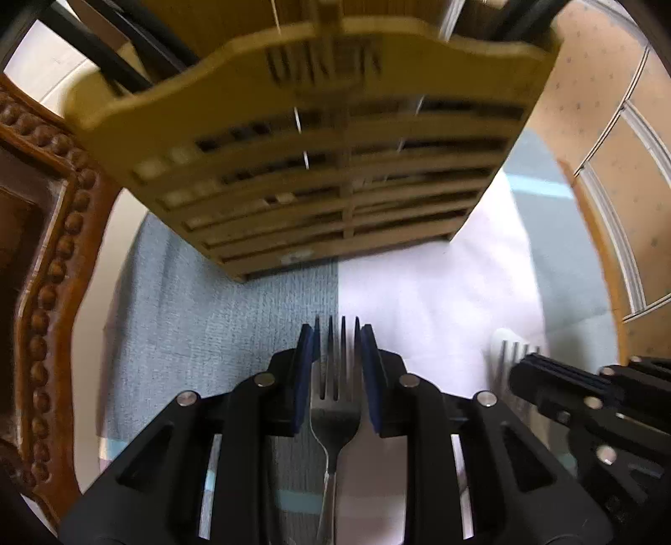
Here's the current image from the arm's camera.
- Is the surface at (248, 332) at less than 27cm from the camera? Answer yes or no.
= yes
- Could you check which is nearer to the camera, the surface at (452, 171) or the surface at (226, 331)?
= surface at (452, 171)
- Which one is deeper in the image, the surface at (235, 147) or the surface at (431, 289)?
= surface at (431, 289)
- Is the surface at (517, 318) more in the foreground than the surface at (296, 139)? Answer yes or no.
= no
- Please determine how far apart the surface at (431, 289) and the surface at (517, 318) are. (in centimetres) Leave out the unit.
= 6.3
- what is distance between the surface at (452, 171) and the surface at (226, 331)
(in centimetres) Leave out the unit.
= 16.0
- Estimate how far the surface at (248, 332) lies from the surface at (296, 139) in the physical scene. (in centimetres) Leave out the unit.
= 12.5
